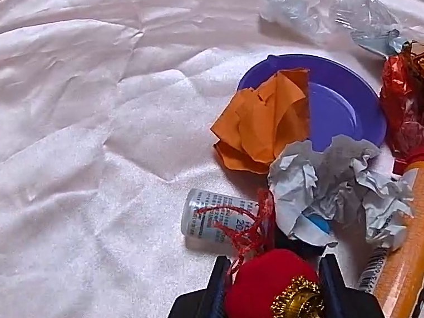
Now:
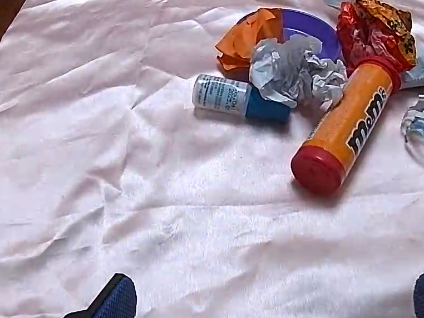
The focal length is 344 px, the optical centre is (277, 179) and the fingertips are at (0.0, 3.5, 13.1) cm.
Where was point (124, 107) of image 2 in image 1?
[84, 230]
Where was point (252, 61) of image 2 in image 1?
[272, 177]
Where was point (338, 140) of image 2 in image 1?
[402, 313]
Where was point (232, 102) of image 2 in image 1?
[242, 240]
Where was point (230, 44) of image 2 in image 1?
[231, 127]
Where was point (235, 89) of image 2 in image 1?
[245, 220]
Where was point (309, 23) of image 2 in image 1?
[338, 77]
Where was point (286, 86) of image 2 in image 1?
[318, 199]
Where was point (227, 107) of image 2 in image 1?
[234, 245]
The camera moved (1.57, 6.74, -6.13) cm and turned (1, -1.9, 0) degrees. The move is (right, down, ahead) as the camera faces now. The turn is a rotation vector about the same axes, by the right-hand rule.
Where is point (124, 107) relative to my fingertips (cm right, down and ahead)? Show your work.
In image 1: (84, 230)
Lens distortion: too large to triangulate
Depth by eye ≈ 19.0 cm
Right of the camera ≈ -9.3 cm
Down from the camera ≈ -4.3 cm
Offset = (right, down, depth) − fingertips = (-9.3, -4.3, 19.0) − (0.0, 3.5, 13.1) = (-9.3, -7.8, 5.9) cm
Between the fingers? no
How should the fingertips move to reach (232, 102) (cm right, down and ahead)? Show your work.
In image 1: (242, 240)
Lens distortion: small
Without the rotation = (242, 240) rotated by (-1, 1.9, 0) degrees = (253, 246)
Shift in y = 246 − 102 = 144 px
Pixels from centre = 246 − 179 = 67 px
Depth = (focal length × move down − pixels from centre × move ahead) ÷ shift = (344 × 6.74 − 67 × (-6.13)) ÷ 144 = (2318.56 − (-410.71)) ÷ 144 = 2729.27 ÷ 144 = 19.0 cm
Right of the camera = (x − centre x) × depth ÷ focal length = (232 − 277) × 19.0 ÷ 344 = -2.5 cm
Down from the camera = (y − centre y) × depth ÷ focal length = (102 − 179) × 19.0 ÷ 344 = -4.3 cm
Offset = (right, down, depth) − fingertips = (-2.5, -4.3, 19.0) − (0.0, 3.5, 13.1) = (-2.5, -7.8, 5.9) cm
Between the fingers? no
